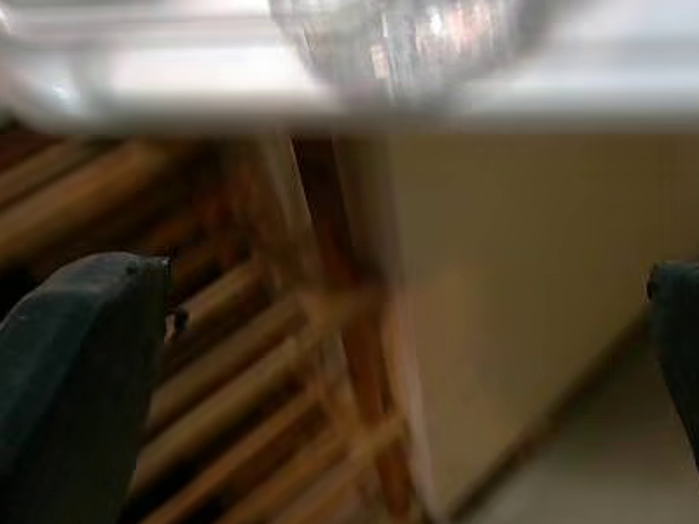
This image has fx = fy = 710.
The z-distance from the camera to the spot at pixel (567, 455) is 89 cm.
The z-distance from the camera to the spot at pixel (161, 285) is 10 cm.
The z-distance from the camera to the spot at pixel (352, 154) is 37 cm.
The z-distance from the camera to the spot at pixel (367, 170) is 38 cm.
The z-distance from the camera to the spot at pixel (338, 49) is 18 cm.
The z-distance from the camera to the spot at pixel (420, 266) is 45 cm.
